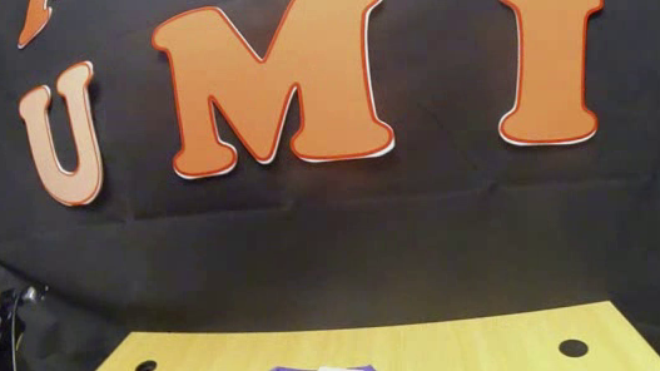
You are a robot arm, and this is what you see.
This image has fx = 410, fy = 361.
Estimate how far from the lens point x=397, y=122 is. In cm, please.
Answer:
About 55.3 centimeters
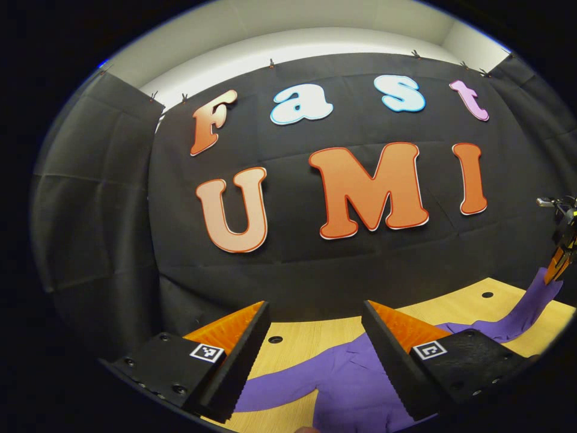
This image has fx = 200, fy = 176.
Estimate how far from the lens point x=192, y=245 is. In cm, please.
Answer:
About 81.1 centimeters
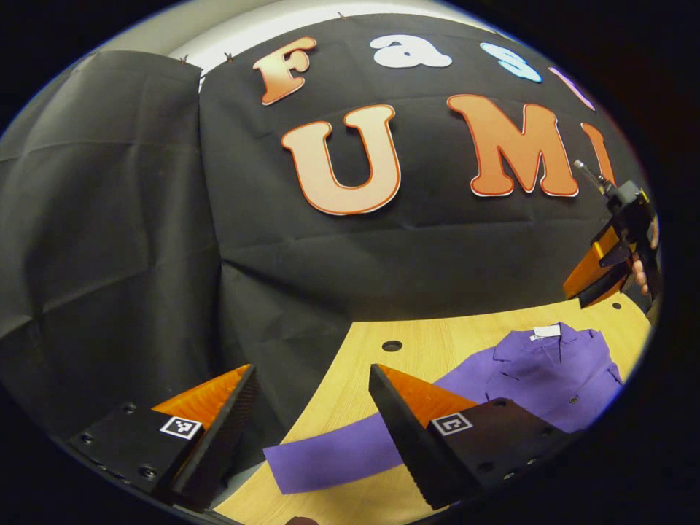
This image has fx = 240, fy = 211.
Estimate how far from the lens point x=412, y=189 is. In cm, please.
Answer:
About 59.0 centimeters
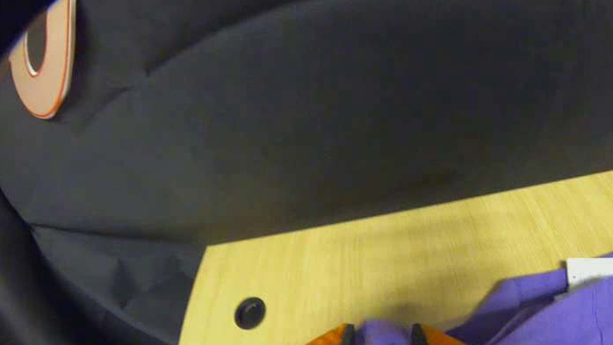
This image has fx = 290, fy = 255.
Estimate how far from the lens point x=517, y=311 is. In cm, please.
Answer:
About 17.8 centimeters
